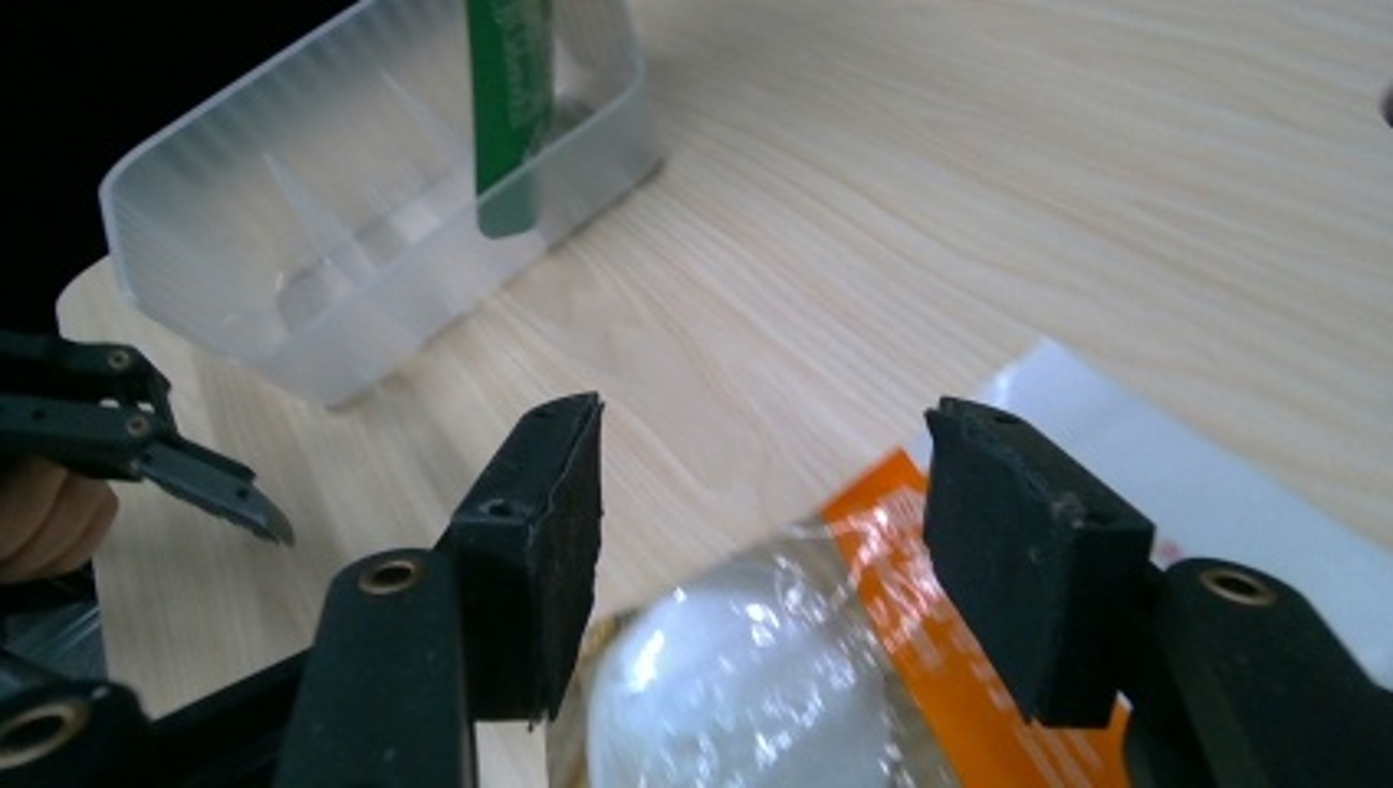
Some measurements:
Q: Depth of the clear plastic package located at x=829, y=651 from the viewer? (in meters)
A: Approximately 0.186 meters.
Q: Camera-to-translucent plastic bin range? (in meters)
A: Somewhere near 0.400 meters.
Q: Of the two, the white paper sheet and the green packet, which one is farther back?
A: The green packet is the more distant one.
